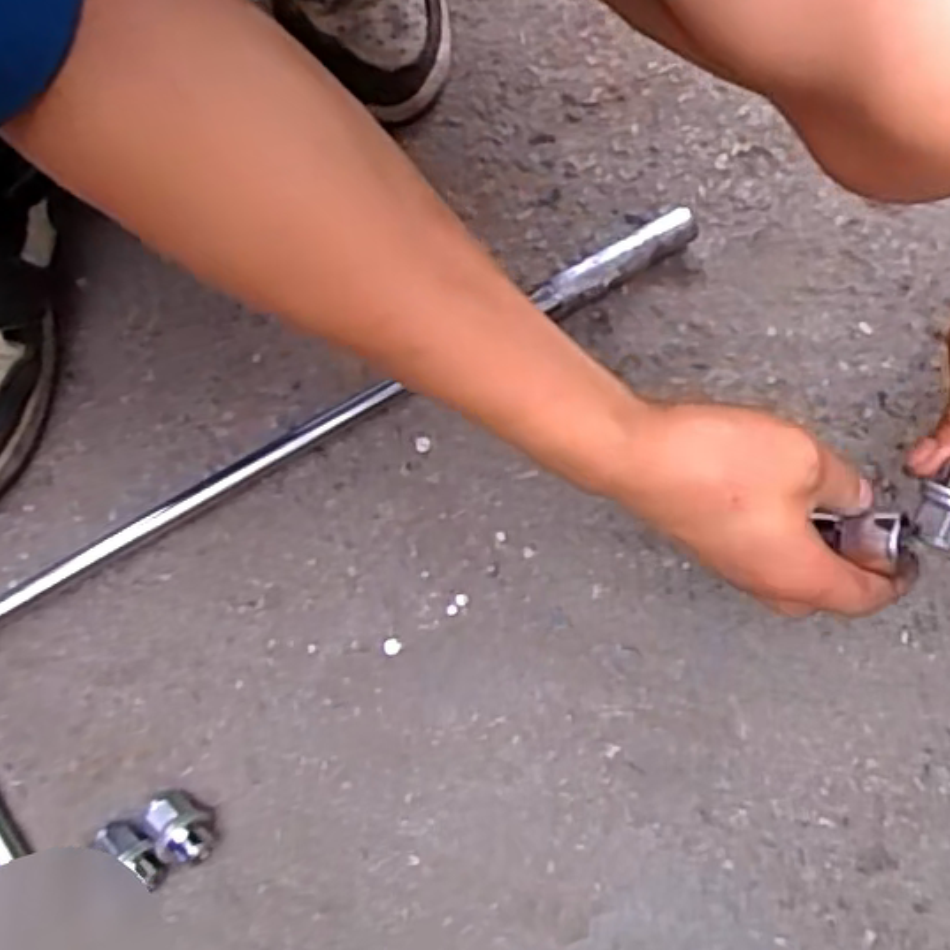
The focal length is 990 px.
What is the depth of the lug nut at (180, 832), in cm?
48.2
